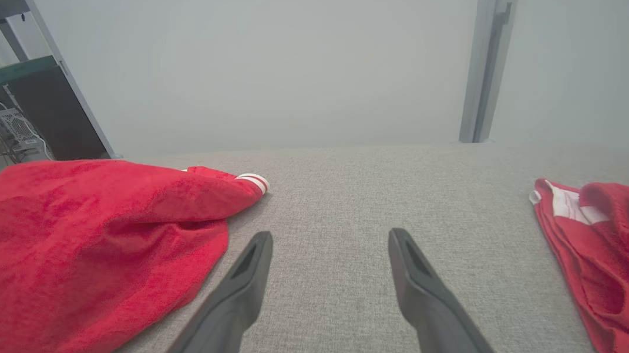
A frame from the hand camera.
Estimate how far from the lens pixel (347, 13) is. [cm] Around 57.6 cm
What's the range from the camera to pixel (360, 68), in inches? Around 24.6 in
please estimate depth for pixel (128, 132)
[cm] Around 82.8 cm
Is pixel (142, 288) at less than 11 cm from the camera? No
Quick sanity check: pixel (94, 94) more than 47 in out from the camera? No
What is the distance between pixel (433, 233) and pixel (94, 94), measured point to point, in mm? Around 910 mm
